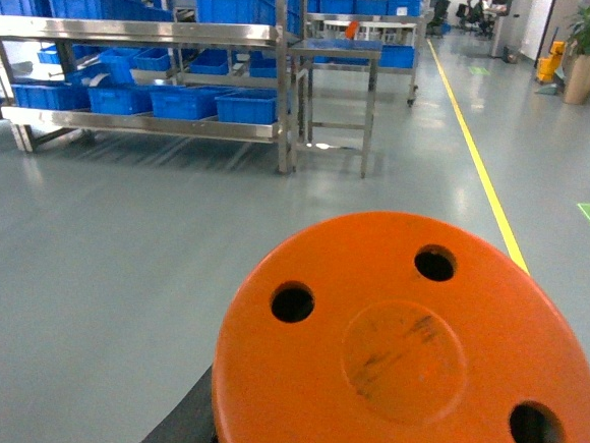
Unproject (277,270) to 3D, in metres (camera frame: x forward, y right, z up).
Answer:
(0.085, -0.004, -0.010)

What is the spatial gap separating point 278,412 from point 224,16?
244.4 centimetres

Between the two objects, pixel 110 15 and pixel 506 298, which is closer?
pixel 506 298

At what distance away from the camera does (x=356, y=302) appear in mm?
80

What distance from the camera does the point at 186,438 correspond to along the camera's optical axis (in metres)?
0.078

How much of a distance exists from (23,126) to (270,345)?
3.461 meters

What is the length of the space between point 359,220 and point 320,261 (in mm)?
13

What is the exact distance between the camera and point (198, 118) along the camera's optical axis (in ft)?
8.501

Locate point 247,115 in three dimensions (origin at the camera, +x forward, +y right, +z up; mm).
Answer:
(2475, -281, 633)

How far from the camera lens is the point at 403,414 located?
0.067 m

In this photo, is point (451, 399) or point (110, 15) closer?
point (451, 399)

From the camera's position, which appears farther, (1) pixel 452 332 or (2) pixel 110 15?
(2) pixel 110 15

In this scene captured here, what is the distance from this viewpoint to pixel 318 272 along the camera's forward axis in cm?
8.5

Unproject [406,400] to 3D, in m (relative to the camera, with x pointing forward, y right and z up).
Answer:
(0.068, 0.019, -0.031)

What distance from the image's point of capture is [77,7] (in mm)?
2369

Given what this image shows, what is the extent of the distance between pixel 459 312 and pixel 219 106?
255.9 centimetres

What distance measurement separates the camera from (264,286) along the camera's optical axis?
0.084 metres

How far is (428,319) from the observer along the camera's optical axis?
7.6 cm

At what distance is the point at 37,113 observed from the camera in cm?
272.3

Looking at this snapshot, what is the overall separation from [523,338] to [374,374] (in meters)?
0.028

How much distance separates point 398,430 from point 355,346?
16mm
